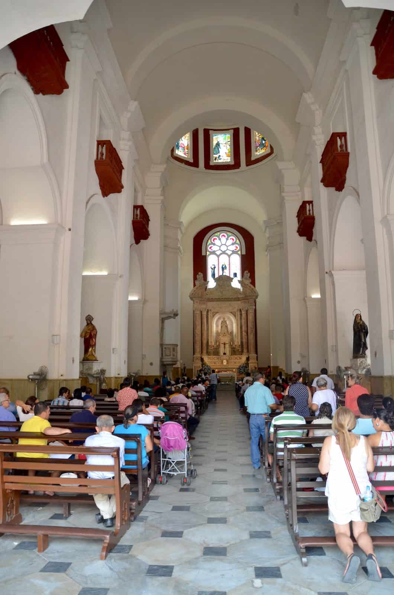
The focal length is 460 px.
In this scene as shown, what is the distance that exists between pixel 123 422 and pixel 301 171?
14.3m

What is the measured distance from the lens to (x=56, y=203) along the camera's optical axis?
885cm

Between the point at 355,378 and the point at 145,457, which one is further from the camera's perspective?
the point at 355,378

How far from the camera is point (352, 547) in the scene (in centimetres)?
312

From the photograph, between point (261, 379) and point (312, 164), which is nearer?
point (261, 379)

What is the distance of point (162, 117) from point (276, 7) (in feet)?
20.7

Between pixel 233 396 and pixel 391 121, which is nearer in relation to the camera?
pixel 391 121

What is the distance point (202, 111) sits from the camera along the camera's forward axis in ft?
59.1

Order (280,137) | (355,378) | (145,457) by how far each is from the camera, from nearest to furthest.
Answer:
(145,457), (355,378), (280,137)

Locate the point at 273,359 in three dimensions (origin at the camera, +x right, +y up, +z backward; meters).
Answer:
(3.84, -3.09, -22.95)

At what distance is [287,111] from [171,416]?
44.3ft

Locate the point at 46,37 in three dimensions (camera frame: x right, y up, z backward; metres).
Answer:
(-2.50, 4.31, -7.62)

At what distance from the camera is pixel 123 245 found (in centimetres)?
1321

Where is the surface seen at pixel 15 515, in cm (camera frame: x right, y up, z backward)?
(-161, -193, -406)

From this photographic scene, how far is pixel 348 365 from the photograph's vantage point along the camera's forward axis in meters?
11.8

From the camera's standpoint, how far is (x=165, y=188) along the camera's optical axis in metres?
22.9

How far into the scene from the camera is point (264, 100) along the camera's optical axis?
17.3 meters

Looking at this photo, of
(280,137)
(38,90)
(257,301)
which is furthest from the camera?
(257,301)

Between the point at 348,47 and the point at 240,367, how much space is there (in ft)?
62.5

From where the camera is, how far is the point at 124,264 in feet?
43.4

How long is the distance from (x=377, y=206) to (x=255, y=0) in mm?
7806

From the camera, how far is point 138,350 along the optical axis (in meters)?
17.1

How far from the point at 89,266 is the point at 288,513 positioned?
1005 cm
